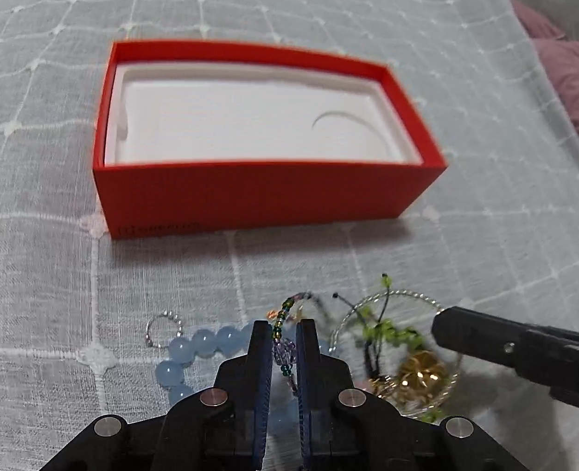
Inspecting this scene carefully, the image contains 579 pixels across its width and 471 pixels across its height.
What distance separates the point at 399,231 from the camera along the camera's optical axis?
0.22 meters

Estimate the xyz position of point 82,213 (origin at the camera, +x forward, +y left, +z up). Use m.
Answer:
(0.155, 0.110, 0.012)

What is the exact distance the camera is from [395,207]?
207mm

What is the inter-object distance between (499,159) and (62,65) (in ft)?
1.42

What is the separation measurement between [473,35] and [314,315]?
0.63 meters

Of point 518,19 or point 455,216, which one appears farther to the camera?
point 518,19

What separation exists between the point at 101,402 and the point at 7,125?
7.36 inches

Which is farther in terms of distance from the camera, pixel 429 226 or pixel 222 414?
pixel 429 226

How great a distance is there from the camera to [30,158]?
155 mm

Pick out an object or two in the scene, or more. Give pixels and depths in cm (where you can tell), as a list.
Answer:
- grey quilted bed [57, 156]: 16.3 cm
- multicoloured seed-bead strand [284, 319]
- open red cardboard box [251, 198]: 15.8 cm

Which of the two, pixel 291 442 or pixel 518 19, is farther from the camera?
pixel 518 19

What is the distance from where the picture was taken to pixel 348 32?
36.6 centimetres

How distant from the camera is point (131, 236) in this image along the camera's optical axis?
0.519 ft

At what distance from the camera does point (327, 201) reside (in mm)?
179

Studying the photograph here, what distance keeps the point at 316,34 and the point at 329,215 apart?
0.26 metres

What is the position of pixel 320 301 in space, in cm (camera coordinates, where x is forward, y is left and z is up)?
(17.6, -1.6, -3.5)

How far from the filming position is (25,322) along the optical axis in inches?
4.63

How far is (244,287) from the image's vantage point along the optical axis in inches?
6.57
